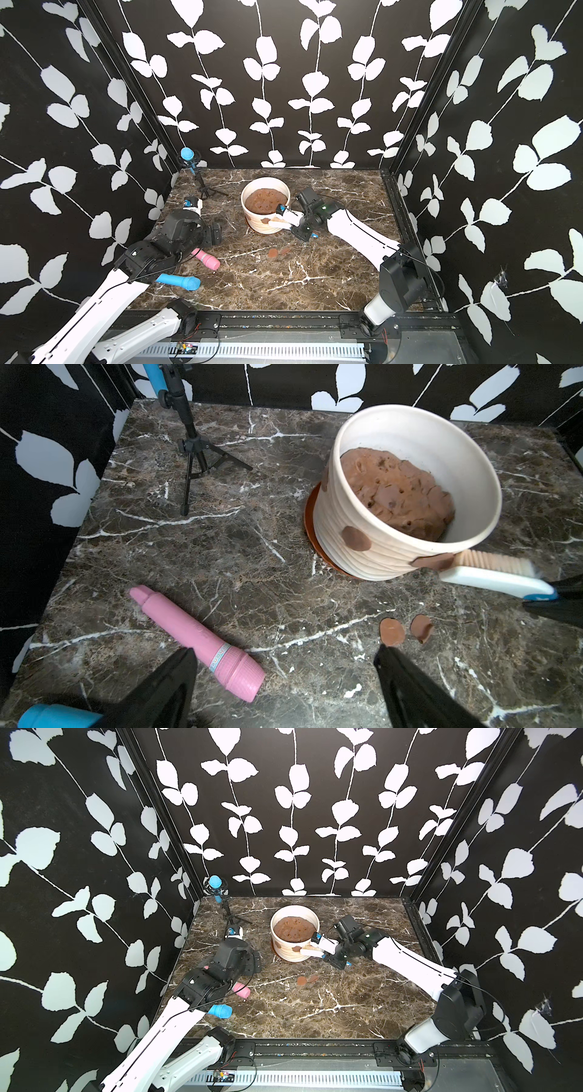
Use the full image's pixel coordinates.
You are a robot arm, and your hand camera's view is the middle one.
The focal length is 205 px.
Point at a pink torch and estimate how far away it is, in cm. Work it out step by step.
Location: (189, 632)
Edges: (144, 586), (258, 690)
Size in pixels = √((258 − 144)² + (690 − 586)²) = 154 px
True size ≈ 22.0 cm
Depth = focal length × true size ÷ size in pixels = 205 × 22.0 ÷ 154 = 29.3 cm
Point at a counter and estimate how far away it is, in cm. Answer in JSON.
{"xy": [252, 552], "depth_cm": 37.0}
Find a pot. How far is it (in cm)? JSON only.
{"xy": [378, 566], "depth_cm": 26.3}
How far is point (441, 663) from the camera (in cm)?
32.1
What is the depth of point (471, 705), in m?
0.302
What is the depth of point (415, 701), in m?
0.070
